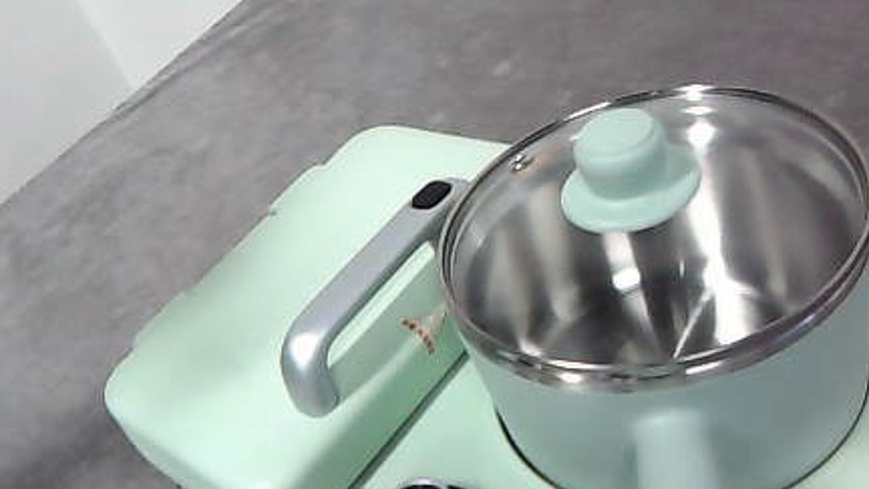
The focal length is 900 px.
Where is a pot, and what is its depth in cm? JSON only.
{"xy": [654, 270], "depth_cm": 34.1}
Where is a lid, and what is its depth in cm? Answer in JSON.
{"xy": [668, 234], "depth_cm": 33.8}
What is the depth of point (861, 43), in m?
0.589
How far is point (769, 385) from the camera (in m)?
0.309
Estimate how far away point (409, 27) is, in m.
0.859
